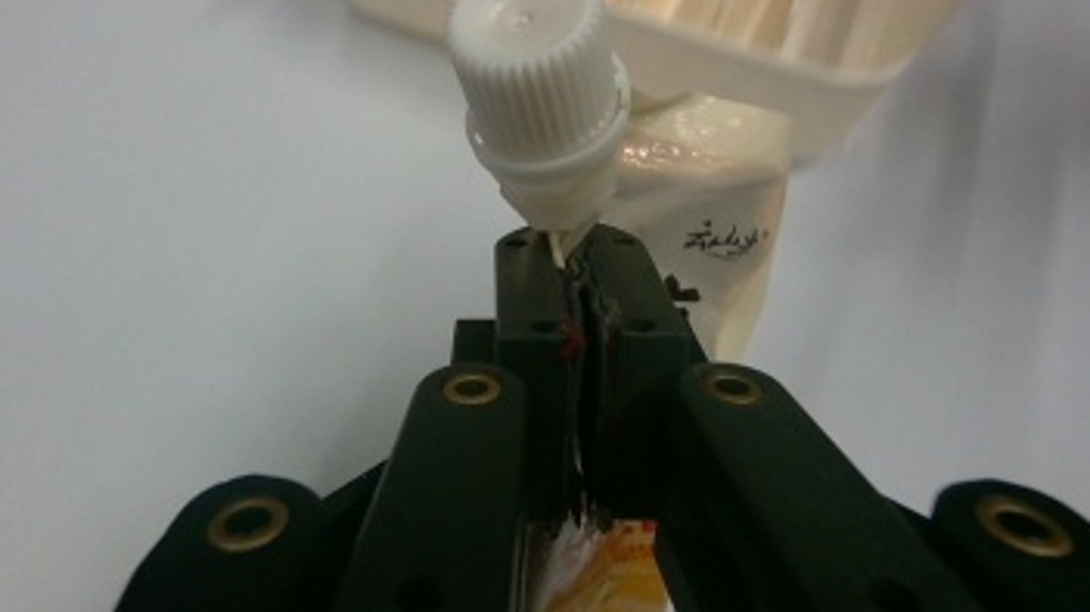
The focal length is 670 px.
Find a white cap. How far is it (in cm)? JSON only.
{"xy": [541, 79], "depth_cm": 7.7}
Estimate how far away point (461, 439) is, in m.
0.064
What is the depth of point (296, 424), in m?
0.197
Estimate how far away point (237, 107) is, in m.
0.265
